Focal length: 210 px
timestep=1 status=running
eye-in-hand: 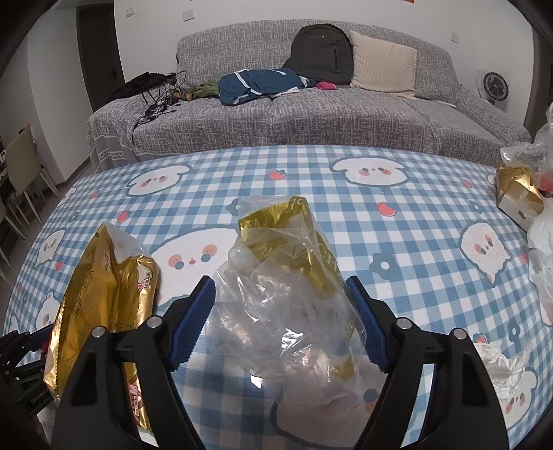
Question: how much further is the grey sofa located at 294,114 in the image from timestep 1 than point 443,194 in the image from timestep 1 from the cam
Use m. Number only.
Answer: 0.415

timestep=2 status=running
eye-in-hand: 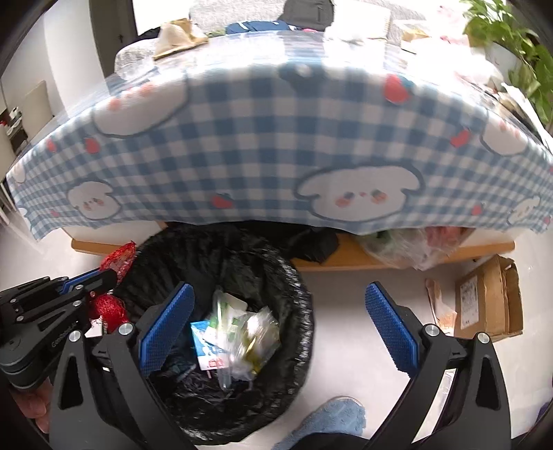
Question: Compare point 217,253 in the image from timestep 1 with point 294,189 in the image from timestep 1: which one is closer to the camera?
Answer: point 217,253 in the image from timestep 1

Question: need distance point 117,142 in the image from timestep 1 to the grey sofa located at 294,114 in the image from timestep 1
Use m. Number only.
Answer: 0.790

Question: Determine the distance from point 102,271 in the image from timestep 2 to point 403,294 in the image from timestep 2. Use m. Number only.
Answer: 0.589

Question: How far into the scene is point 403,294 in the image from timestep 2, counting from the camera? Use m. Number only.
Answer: 0.463

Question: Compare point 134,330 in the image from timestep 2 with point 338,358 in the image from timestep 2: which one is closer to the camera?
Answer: point 134,330 in the image from timestep 2

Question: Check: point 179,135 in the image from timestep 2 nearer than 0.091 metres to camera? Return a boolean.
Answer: False

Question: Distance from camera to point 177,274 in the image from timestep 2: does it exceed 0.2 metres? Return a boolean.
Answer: True

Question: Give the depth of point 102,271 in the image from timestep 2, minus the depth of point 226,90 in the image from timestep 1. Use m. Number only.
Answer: -0.627

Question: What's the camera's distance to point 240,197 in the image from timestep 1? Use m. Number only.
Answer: 0.250

